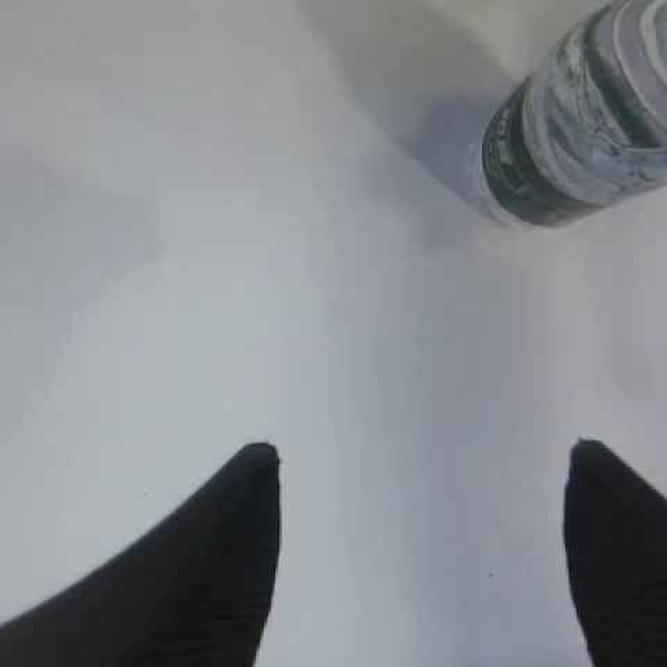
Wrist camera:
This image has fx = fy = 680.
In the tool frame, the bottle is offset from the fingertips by 2 inches to the right, 3 inches up and 3 inches forward.
